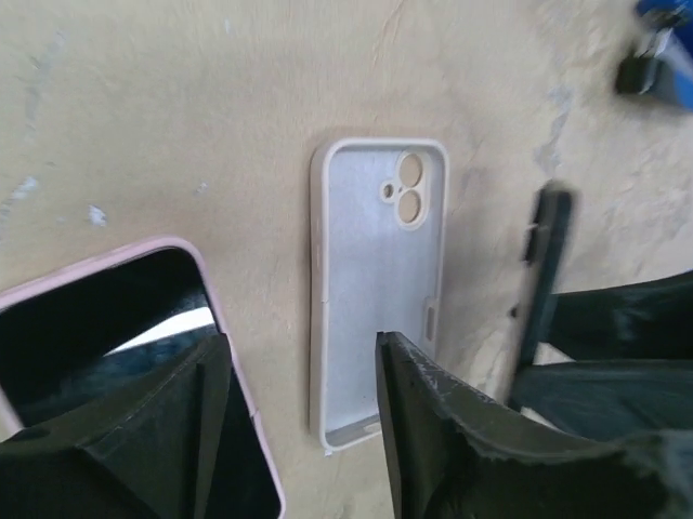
lens-to-spot at pixel <616, 141> distance:
360 mm
measured depth of the spot at pixel <530, 120>:
286 mm
direct distance the spot at pixel <286, 105>–the spot at pixel <668, 114>:
375 mm
